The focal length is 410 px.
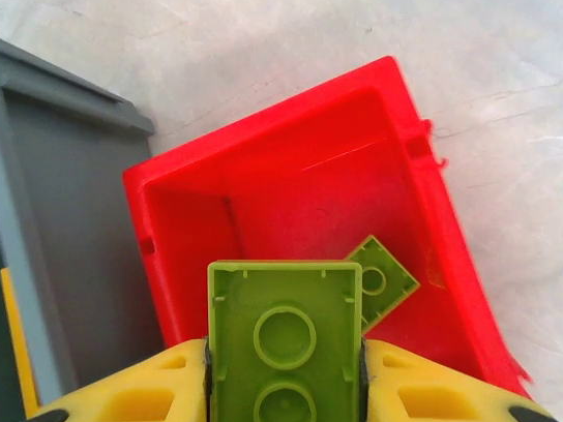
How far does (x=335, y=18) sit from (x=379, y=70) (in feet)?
0.335

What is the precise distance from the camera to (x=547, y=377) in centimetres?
19.0

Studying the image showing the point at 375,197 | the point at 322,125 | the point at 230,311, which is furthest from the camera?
the point at 375,197

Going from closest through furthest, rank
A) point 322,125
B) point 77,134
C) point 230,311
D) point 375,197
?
point 230,311
point 322,125
point 77,134
point 375,197

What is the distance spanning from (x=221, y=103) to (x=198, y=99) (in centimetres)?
1.7

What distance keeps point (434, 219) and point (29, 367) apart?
0.245 metres

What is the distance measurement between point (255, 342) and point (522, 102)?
186 millimetres

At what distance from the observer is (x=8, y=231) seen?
139 mm

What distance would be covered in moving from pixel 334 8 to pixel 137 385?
21.9 cm

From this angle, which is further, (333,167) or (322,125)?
(333,167)

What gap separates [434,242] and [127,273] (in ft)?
0.430

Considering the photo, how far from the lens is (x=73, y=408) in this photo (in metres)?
0.063

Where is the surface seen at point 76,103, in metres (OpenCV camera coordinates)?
(-0.095, -0.049, 0.185)

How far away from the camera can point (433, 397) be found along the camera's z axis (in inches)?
2.73

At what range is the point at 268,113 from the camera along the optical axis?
0.154 meters

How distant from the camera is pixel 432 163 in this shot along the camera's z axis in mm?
136

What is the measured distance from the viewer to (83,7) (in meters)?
0.281

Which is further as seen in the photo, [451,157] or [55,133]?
[451,157]

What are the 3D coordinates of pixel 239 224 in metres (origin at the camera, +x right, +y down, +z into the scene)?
(-0.024, 0.008, 0.234)

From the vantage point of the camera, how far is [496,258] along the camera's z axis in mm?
198

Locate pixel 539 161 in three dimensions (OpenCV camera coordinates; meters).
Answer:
(0.124, -0.024, 0.194)

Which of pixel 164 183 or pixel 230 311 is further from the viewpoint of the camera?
pixel 164 183

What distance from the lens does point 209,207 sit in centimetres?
21.4
